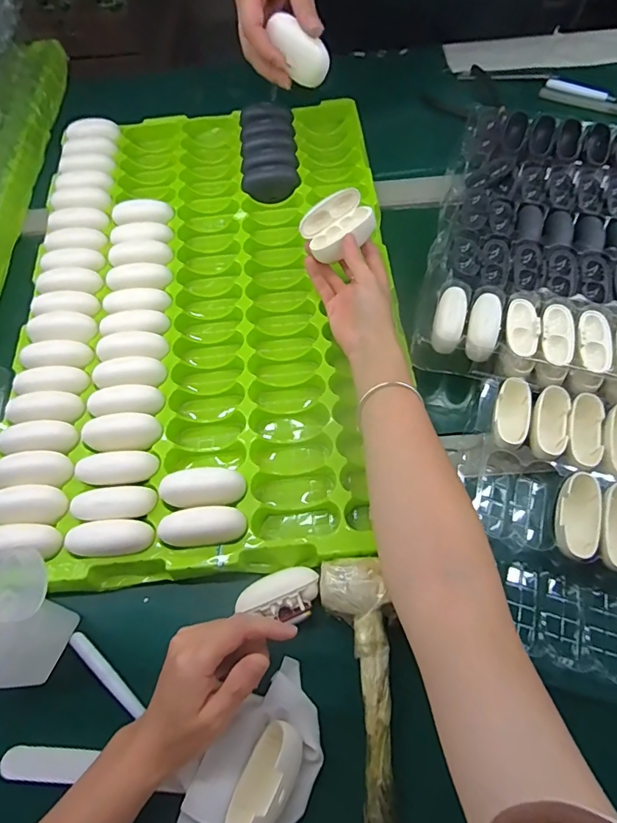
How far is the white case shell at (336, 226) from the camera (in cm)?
45.5
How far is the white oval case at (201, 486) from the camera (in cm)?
38.0
